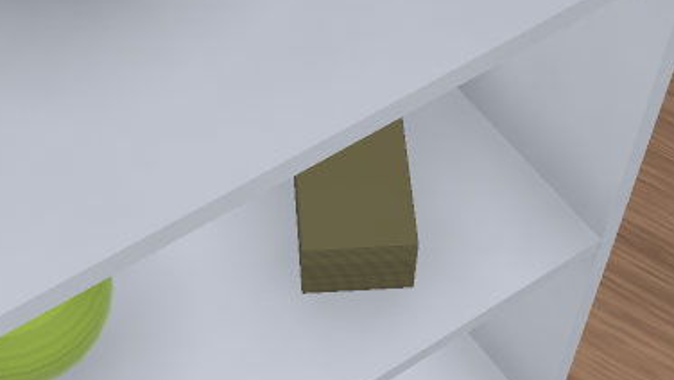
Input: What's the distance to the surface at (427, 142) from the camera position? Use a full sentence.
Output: Judging by eye, the surface at (427, 142) is 538 millimetres from the camera.
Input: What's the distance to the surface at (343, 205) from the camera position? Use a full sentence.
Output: Judging by eye, the surface at (343, 205) is 483 millimetres from the camera.
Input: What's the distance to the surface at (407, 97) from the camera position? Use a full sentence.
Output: Judging by eye, the surface at (407, 97) is 350 millimetres from the camera.
